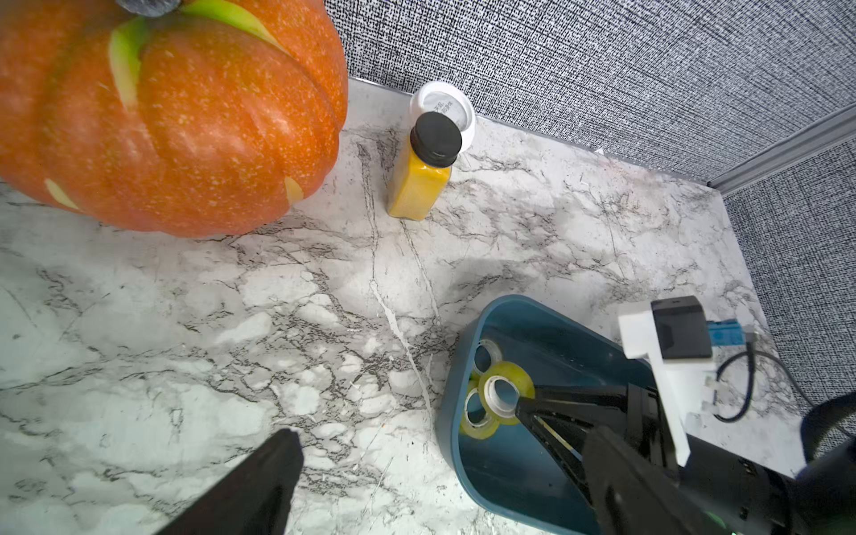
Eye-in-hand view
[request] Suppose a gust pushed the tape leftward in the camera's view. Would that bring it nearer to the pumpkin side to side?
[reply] Yes.
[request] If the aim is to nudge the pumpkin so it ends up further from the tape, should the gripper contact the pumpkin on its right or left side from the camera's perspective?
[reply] Right.
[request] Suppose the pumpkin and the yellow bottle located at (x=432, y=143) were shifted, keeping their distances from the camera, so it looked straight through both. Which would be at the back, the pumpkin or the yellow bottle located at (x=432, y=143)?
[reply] The yellow bottle.
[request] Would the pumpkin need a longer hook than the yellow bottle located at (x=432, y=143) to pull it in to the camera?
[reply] No.
